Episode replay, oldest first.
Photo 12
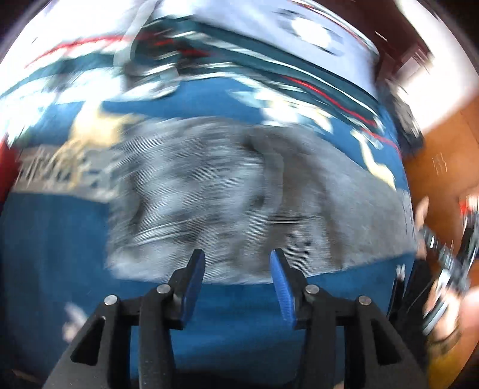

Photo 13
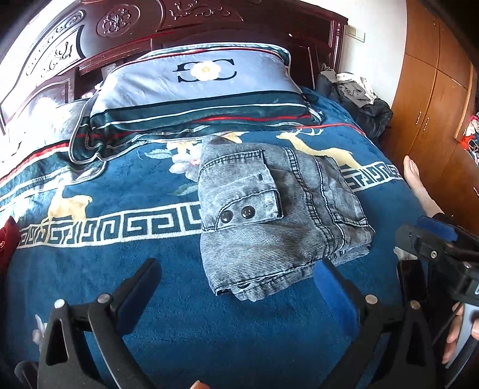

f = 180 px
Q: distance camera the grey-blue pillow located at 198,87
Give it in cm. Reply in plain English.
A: About 40.9 cm from the camera.
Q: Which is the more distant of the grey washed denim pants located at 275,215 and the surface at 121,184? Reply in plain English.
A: The surface at 121,184, it's more distant.
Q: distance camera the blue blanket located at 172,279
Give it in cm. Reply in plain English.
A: The depth is 19.1 cm.
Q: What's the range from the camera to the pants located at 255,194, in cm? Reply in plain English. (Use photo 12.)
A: Maybe 18.5 cm.
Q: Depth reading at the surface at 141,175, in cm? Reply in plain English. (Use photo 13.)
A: Estimated at 31.5 cm.
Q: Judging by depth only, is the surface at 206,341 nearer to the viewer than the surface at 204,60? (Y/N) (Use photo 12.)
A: Y
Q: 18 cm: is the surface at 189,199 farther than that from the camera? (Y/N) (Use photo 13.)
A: Y
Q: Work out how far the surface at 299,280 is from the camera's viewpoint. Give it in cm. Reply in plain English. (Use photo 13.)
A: That's 19.2 cm.
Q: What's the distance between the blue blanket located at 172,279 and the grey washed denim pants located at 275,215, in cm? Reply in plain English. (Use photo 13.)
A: ~13.5 cm
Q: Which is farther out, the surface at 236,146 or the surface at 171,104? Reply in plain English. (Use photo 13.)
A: The surface at 171,104 is further.
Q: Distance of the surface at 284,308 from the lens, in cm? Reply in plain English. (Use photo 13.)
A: 17.1 cm.
